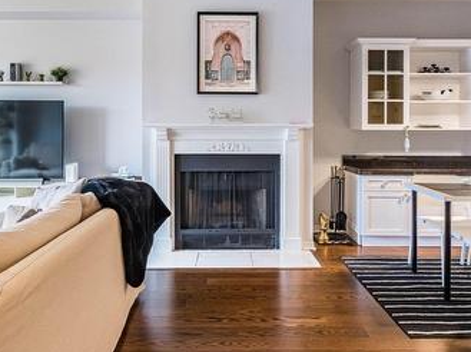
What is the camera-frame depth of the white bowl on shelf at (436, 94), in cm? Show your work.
Edge pixels: (417, 96), (455, 95)
True span across the view ~ 42.3 cm
Span in the image = sqrt((455 - 417)**2 + (96 - 95)**2) = 38 px
Focal length ~ 390 px
Distance from the camera = focal length * true span / span in the image = 390 * 42.3 / 38 = 434.1 cm
